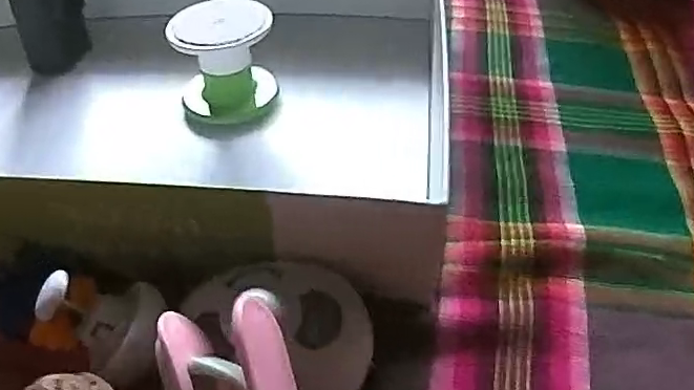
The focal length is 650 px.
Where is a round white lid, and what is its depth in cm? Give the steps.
Location: (219, 23)
Endpoints: (165, 32), (272, 16)
Size in the image = sqrt((272 - 165)^2 + (32 - 16)^2) = 108 px
Physical size ≈ 3.4 cm
Distance from the camera = focal length * physical size / size in the image = 650 * 3.4 / 108 = 20.5 cm
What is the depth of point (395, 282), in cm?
15.0
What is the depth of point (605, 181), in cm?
18.1
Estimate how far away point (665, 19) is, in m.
0.246
